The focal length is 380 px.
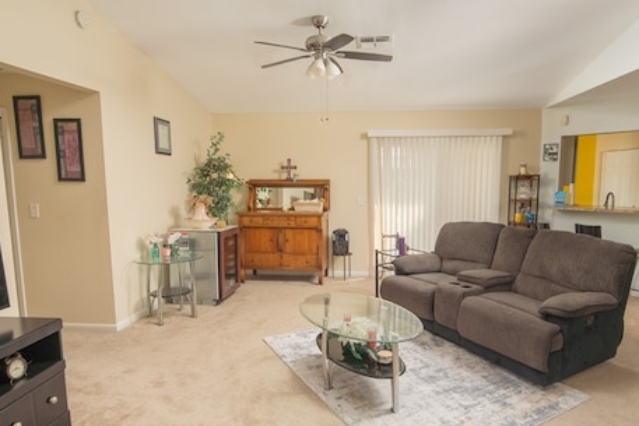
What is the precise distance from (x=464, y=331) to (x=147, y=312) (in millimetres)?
2986

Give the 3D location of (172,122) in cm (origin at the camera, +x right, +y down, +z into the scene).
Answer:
(-166, -102, 445)

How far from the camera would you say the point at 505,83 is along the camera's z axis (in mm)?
4400

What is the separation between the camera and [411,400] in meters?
2.24

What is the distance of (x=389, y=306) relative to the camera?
2.83 m

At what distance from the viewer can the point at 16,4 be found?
2.48 m

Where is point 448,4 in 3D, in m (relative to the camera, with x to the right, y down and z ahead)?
(1.00, -1.62, 3.05)

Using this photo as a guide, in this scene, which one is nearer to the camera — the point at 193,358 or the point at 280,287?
the point at 193,358

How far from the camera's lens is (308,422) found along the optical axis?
2065 mm

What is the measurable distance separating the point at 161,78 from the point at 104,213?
169 centimetres

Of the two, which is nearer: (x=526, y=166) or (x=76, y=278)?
(x=76, y=278)

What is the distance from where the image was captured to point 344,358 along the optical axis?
2.34 metres

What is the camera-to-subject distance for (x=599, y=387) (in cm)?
236

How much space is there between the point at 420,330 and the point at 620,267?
145 cm

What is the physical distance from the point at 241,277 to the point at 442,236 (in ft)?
8.70

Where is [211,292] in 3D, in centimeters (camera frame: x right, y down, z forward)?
(-118, 88, 420)

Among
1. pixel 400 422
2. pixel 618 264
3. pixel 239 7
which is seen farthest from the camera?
pixel 239 7

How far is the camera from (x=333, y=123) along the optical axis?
210 inches

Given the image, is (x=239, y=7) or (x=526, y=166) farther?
(x=526, y=166)

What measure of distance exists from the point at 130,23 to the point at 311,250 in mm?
3008

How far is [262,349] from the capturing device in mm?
3012

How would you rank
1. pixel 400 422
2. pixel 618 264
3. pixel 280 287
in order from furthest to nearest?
pixel 280 287 > pixel 618 264 > pixel 400 422

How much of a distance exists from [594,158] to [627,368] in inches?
165
